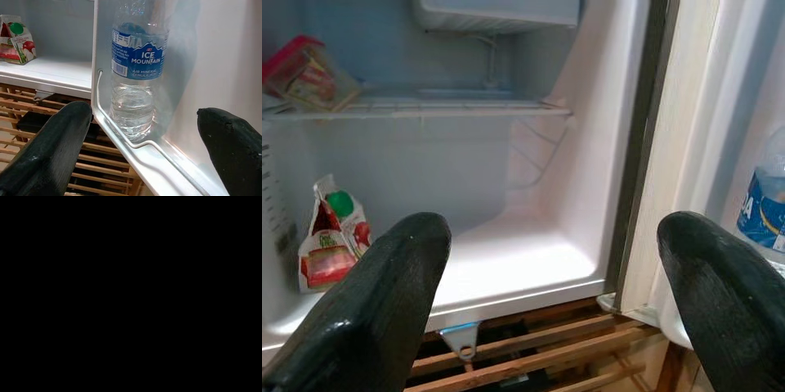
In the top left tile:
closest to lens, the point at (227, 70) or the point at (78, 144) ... the point at (78, 144)
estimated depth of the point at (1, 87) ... 41.5 cm
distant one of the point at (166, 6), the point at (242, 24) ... the point at (166, 6)
